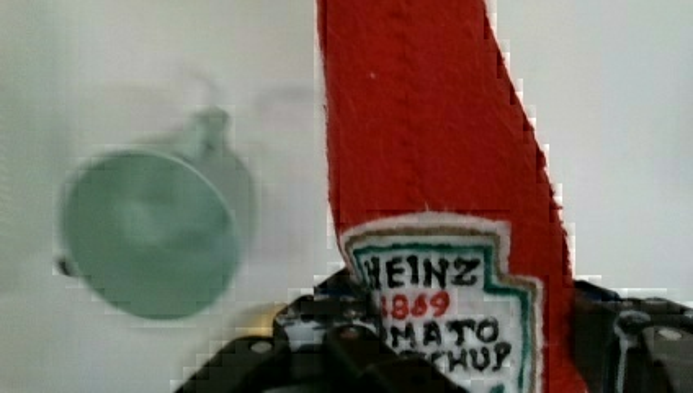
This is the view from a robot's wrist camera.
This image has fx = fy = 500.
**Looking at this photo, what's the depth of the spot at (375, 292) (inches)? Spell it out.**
five inches

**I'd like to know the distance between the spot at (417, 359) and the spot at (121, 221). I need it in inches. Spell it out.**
thirteen inches

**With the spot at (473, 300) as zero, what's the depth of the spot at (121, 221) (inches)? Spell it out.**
ten inches

